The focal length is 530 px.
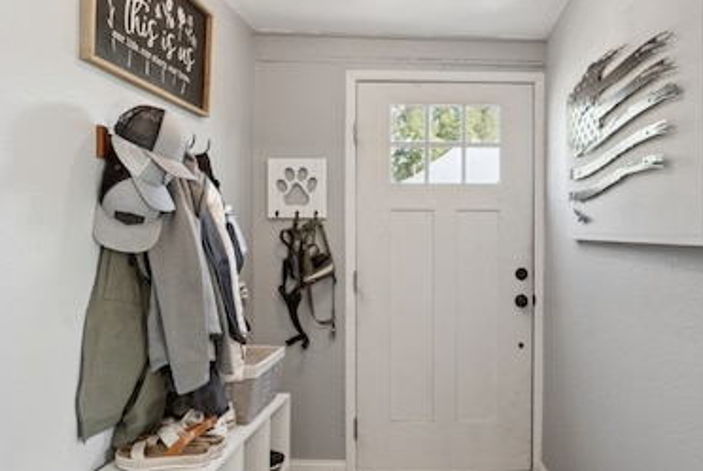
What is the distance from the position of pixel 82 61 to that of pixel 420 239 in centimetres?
168

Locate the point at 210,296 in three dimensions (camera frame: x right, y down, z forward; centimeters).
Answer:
(-38, 17, 158)

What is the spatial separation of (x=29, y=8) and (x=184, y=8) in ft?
2.46

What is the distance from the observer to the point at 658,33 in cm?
113

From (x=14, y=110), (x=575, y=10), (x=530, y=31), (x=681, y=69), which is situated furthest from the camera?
(x=530, y=31)

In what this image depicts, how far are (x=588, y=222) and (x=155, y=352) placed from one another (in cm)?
140

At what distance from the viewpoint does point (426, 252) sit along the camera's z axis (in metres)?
2.70

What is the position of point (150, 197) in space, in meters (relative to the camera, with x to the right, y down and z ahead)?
(-0.51, -0.10, 1.50)

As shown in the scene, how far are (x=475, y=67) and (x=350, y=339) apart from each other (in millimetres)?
1541

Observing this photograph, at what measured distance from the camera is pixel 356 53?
2714mm

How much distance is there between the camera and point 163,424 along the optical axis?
65.5 inches

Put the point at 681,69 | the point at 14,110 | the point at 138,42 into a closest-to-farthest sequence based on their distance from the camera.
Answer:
the point at 681,69, the point at 14,110, the point at 138,42

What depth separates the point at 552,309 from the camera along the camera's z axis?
2420 mm

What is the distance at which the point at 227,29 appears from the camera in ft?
7.94

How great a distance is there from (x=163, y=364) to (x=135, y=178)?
500 mm

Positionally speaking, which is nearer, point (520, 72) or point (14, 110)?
point (14, 110)

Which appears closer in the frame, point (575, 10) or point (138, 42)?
point (138, 42)

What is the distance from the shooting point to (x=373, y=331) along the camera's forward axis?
9.01 ft

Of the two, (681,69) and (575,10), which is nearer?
(681,69)

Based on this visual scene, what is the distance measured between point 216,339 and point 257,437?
614mm

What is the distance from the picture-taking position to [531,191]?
2616 mm

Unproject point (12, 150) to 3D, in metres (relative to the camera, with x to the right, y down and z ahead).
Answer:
(-0.69, -0.18, 1.24)

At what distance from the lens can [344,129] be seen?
2.73 m
